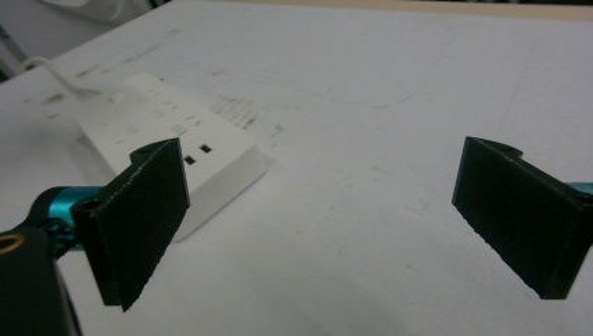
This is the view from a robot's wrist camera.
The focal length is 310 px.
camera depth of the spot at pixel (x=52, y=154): 31.3 cm
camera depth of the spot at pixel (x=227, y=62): 38.4 cm
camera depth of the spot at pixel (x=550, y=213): 6.5 cm
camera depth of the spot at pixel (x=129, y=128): 26.2 cm
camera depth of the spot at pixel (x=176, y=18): 56.1 cm
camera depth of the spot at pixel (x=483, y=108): 23.7 cm
